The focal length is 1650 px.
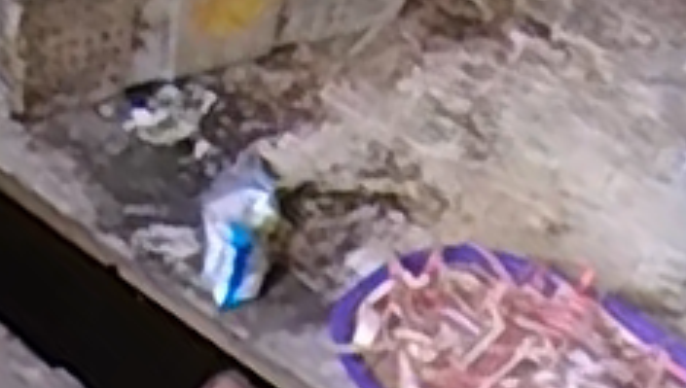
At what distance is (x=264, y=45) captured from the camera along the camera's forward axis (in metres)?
1.605

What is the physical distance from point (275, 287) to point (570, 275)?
233 millimetres

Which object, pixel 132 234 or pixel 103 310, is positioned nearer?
pixel 132 234

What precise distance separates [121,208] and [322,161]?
195 mm

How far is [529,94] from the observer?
5.306 feet

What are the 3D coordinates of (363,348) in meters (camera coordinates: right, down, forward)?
(0.014, 0.113, 1.224)

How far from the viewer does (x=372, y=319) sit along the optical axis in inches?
48.72

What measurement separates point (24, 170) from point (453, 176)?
1.258 ft

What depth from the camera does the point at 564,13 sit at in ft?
5.730

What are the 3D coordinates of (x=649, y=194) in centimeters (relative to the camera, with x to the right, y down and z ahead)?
(26.9, -0.1, 149.5)

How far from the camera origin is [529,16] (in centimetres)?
173.4

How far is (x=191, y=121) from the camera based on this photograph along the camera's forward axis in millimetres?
1520

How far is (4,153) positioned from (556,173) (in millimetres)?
495

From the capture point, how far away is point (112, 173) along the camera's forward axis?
4.787ft

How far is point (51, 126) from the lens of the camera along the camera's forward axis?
1.482m

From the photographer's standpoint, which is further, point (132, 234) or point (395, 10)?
point (395, 10)

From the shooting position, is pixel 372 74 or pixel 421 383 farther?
pixel 372 74

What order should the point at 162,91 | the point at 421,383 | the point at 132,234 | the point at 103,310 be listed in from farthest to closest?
the point at 103,310 → the point at 162,91 → the point at 132,234 → the point at 421,383

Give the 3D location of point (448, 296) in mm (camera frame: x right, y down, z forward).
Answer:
(78, 76, 1257)

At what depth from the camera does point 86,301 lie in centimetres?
170.1

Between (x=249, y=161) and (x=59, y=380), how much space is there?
0.861 feet

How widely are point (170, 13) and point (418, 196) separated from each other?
28.2 cm

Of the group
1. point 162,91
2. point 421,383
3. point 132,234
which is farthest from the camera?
point 162,91
